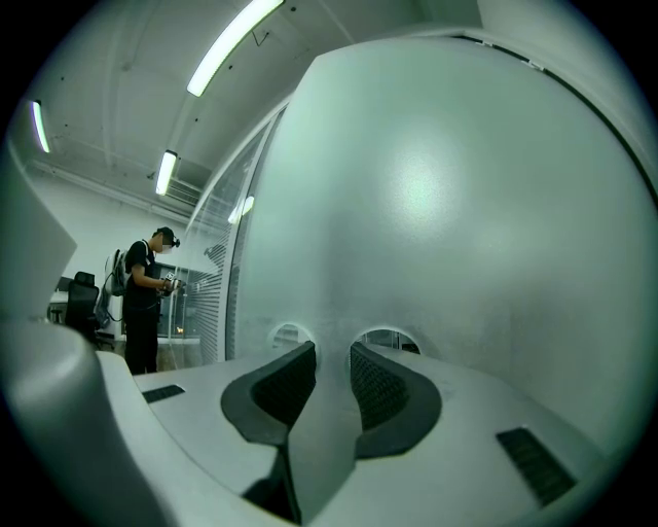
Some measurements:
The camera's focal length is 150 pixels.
How far does the surface at 253,162 lie from the point of view of this shot? Measure in mm.
702
Depth order question: does the surface at 223,315 come after the surface at 218,136 going away from the camera?
no
Who is nearer to the camera, the surface at 200,159 or the surface at 219,312?
surface at 219,312
When you look at this photo, can you tell me which of the two, the surface at 233,297 or the surface at 225,146, is positioned farther away from the camera that took it?
surface at 225,146
Can you measure the surface at 225,146 to the surface at 200,159? Measure in mm.
662
What's the spatial distance between the surface at 219,312 and the surface at 253,162? Measure in mm.
762
